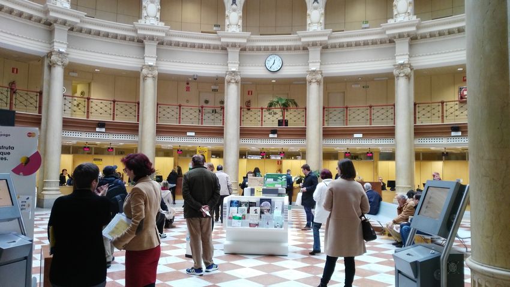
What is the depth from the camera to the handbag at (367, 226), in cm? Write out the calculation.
Opposite edges: (363, 214), (370, 241)
Real size across the line of sight ~ 37.4 cm
Apparent size = sqrt((370 - 363)**2 + (241 - 214)**2) = 28 px
Focal length ~ 380 px
Distance from the camera = focal length * real size / apparent size = 380 * 37.4 / 28 = 507.6 cm
